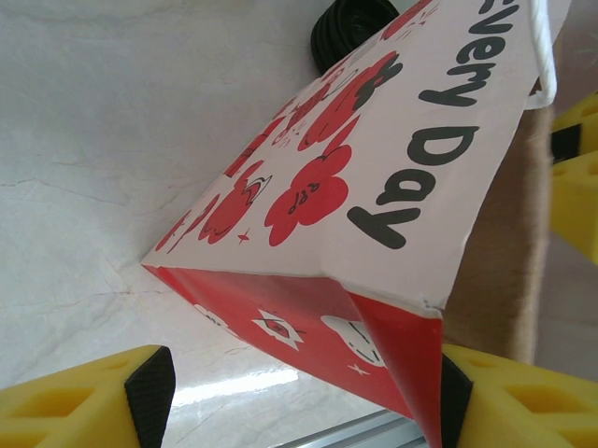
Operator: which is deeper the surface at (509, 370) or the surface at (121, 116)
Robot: surface at (121, 116)
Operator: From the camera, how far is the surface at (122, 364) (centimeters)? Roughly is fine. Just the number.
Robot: 8
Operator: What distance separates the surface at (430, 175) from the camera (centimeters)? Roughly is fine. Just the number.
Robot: 8
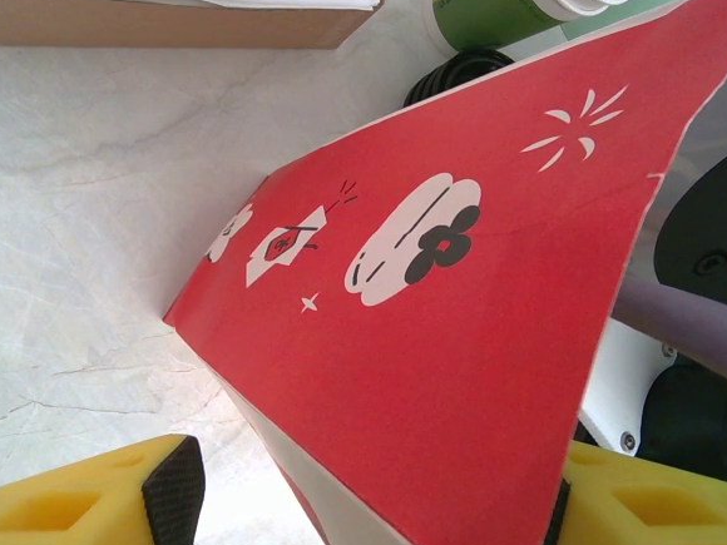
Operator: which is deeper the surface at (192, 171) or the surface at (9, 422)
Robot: surface at (192, 171)
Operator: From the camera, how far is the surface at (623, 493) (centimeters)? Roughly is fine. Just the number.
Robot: 7
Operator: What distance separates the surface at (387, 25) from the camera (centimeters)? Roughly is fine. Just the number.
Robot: 35
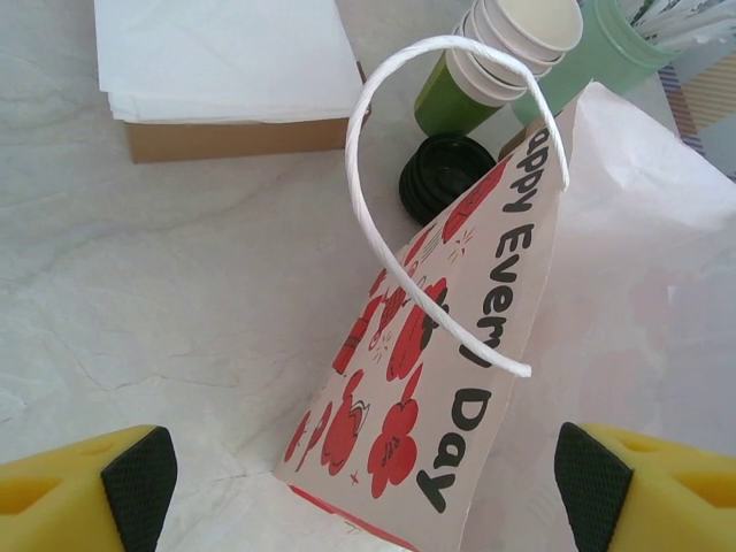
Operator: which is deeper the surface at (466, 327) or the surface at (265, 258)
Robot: surface at (265, 258)
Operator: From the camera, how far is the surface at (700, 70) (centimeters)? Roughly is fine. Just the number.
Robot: 72
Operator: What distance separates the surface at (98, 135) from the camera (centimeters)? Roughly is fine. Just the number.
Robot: 37
